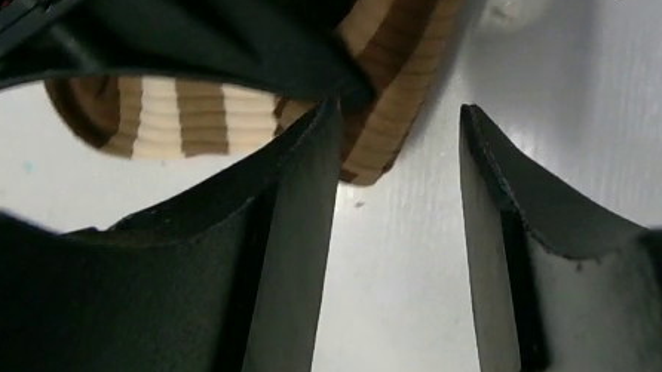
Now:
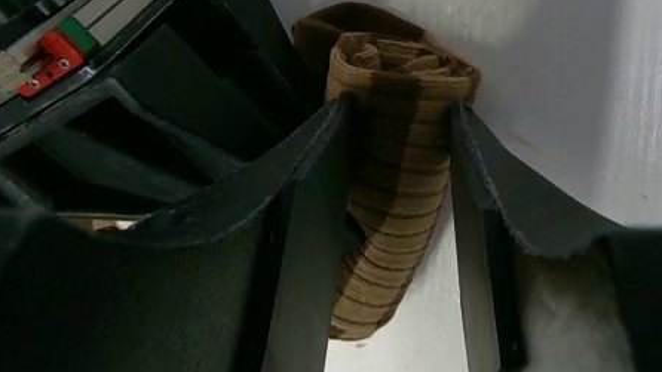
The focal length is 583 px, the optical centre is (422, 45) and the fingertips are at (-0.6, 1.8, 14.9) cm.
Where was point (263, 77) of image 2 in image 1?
out of view
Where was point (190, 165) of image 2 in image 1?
[227, 25]
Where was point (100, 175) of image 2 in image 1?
[145, 41]
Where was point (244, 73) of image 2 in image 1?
out of view
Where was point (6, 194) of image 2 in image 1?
[67, 54]
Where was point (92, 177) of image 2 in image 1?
[138, 43]
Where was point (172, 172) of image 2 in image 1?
[212, 30]
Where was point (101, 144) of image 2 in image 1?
out of view
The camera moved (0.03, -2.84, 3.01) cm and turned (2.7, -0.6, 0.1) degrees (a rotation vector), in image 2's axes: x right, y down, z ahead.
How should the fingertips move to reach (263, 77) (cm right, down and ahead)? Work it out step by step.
Same point in image 1: out of view, so can't triangulate
Depth by eye ≈ 15.3 cm
Right of the camera = (x - centre x) * depth / focal length = (263 - 422) * 15.3 / 583 = -4.2 cm
Down from the camera = (y - centre y) * depth / focal length = (77 - 45) * 15.3 / 583 = 0.8 cm
Offset = (right, down, depth) - fingertips = (-4.2, 0.8, 15.3) - (-0.6, 1.8, 14.9) = (-3.6, -1.0, 0.4) cm
Between the fingers? maybe
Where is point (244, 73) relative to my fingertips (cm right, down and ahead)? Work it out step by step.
Same point in image 1: out of view, so can't triangulate
Depth by eye ≈ 15.3 cm
Right of the camera = (x - centre x) * depth / focal length = (244 - 422) * 15.3 / 583 = -4.7 cm
Down from the camera = (y - centre y) * depth / focal length = (73 - 45) * 15.3 / 583 = 0.7 cm
Offset = (right, down, depth) - fingertips = (-4.7, 0.7, 15.3) - (-0.6, 1.8, 14.9) = (-4.1, -1.1, 0.4) cm
Between the fingers? maybe
